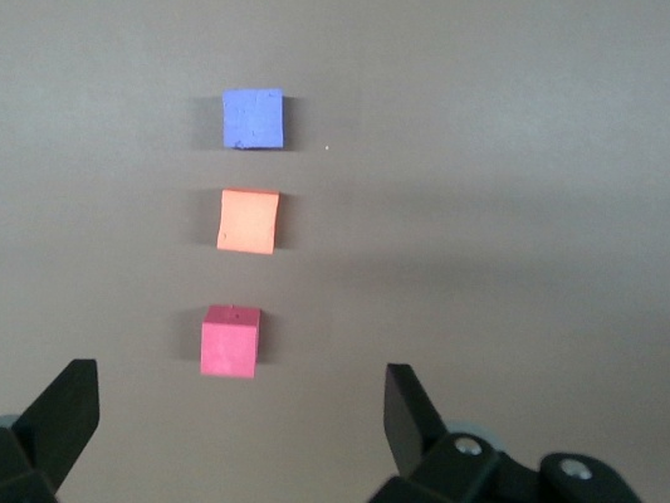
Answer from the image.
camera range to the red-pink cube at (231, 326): 53.0 cm
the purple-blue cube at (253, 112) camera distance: 49.8 cm
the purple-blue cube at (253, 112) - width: 5.9 cm
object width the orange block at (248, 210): 5.6 cm
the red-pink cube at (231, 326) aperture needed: 6.1 cm
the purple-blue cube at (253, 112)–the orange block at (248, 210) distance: 10.2 cm
